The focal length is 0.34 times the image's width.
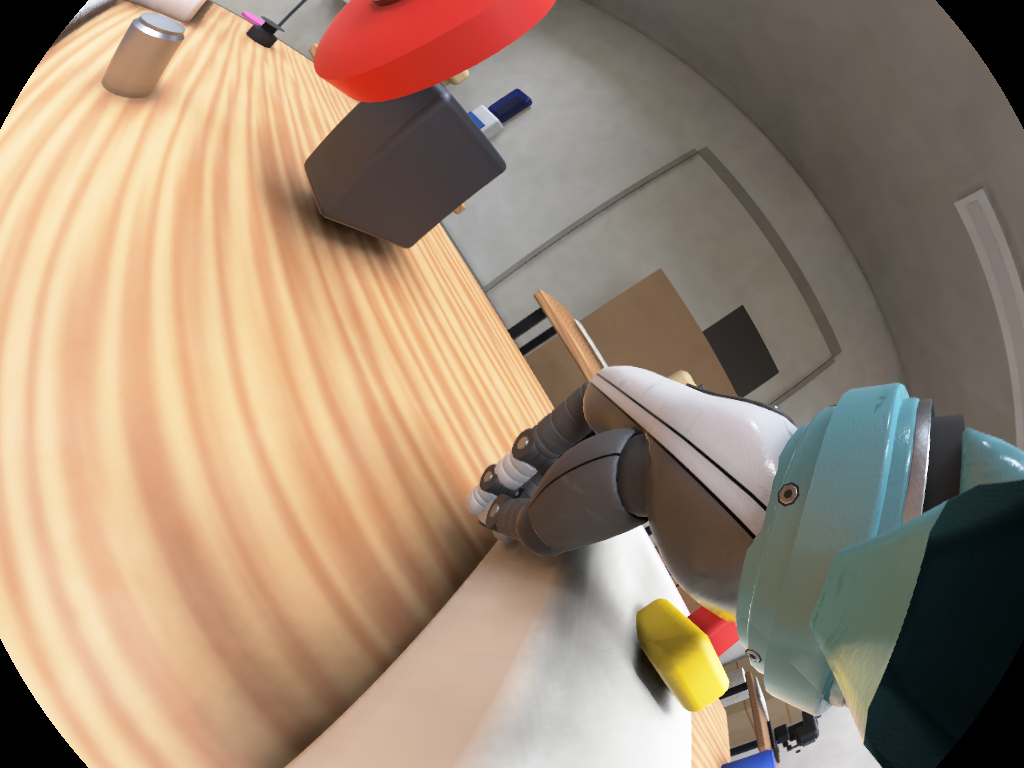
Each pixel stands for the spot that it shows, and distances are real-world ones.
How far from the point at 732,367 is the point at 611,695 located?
11.899ft

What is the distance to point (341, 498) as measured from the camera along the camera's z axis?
0.142 m

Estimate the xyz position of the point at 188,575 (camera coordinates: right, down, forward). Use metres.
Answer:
(-0.106, 0.063, 0.064)

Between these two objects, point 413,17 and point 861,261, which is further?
point 861,261

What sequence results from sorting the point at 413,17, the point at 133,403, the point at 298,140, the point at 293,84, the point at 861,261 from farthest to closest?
the point at 861,261 > the point at 293,84 > the point at 298,140 > the point at 413,17 > the point at 133,403

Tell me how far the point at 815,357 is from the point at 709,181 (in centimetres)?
217.8

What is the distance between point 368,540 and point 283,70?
2.356ft

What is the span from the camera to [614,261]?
3275 mm

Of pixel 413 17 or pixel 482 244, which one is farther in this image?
pixel 482 244

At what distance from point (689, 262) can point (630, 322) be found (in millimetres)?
1181

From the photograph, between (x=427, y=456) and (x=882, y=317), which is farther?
(x=882, y=317)

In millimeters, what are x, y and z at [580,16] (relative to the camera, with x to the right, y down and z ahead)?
(1032, -5538, 2977)

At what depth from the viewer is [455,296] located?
1.400 ft

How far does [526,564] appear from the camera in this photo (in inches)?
4.96

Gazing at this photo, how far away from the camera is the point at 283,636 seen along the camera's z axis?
3.16 inches

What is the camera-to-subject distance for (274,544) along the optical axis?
0.101 meters

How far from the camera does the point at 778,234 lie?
8.751 feet

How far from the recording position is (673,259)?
3070 millimetres

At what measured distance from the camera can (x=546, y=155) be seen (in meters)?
3.434

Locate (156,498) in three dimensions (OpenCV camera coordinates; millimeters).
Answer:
(-120, 39, 67)

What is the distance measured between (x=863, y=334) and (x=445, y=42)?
4579 millimetres

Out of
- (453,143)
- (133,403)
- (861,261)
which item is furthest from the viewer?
(861,261)

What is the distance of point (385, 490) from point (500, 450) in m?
0.147
